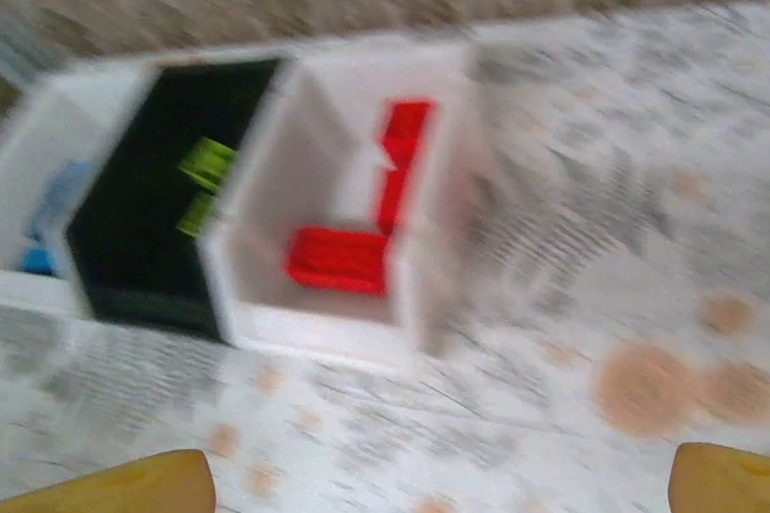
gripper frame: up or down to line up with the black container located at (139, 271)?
down

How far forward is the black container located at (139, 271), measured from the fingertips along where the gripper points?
26.6 cm

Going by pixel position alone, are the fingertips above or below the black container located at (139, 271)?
below

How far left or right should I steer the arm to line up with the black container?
20.5 cm left

